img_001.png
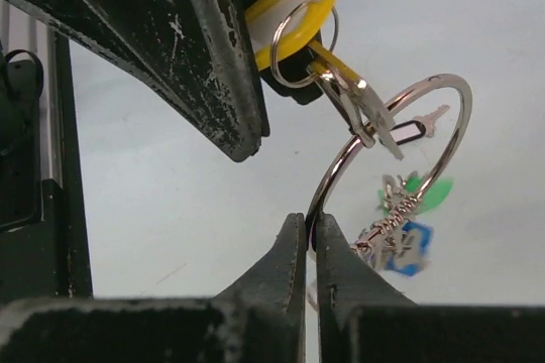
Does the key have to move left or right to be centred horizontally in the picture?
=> left
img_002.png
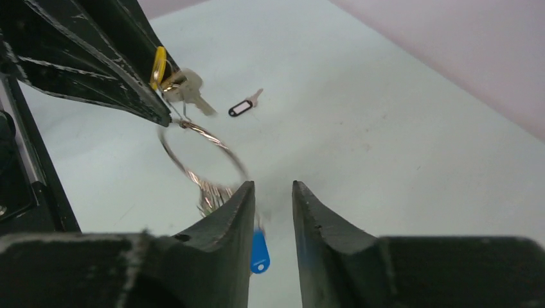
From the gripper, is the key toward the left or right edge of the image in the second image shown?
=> left
